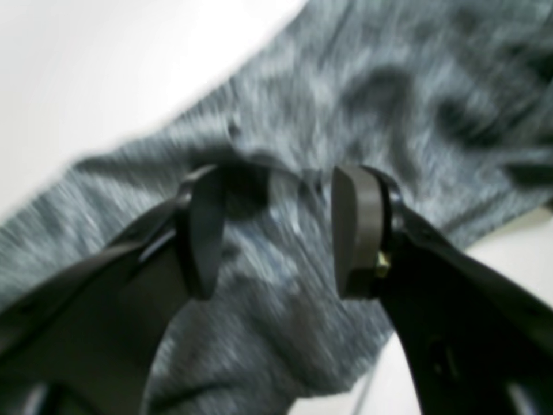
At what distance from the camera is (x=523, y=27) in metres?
0.158

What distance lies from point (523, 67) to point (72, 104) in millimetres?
246

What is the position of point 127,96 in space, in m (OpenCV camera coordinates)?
(-0.085, -0.063, 0.181)

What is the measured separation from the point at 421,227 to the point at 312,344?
94 millimetres

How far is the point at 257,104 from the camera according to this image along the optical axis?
0.156 meters

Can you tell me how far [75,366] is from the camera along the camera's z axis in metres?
0.057

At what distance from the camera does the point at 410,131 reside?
0.158m

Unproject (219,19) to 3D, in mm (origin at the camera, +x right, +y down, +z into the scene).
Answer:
(-32, -108, 181)

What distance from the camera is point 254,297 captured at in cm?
15.2

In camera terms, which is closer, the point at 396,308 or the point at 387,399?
the point at 396,308

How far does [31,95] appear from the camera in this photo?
0.183 metres

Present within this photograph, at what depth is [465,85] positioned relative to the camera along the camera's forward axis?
155 millimetres

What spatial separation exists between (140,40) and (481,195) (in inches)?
8.13

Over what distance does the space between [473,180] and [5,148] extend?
260 millimetres

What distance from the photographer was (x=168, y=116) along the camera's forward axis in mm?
179

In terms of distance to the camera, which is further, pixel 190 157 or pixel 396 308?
pixel 190 157

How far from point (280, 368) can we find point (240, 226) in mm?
75

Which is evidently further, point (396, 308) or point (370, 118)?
point (370, 118)

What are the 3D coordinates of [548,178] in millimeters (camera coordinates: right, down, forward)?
(142, -15, 157)

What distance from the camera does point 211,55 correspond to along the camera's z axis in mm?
180
